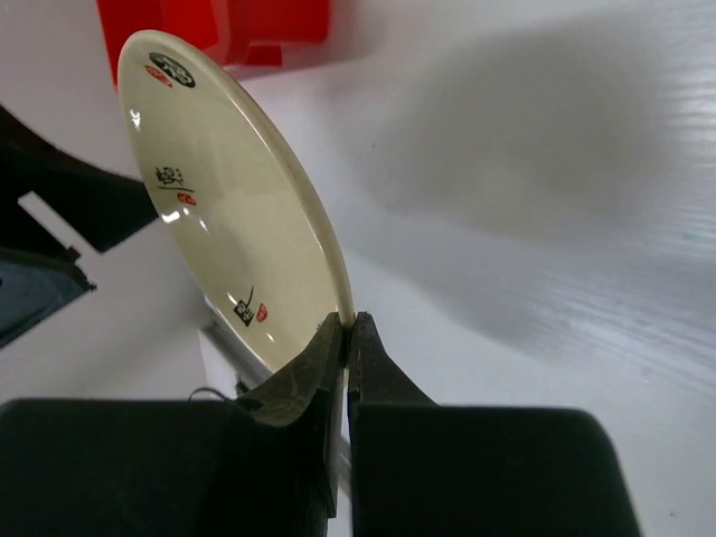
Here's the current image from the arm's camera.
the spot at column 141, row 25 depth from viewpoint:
55.6 centimetres.
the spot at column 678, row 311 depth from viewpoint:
16.2 centimetres.
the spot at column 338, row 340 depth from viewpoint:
11.5 centimetres.
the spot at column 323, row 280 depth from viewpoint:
16.9 centimetres.
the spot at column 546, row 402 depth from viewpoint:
22.0 centimetres.
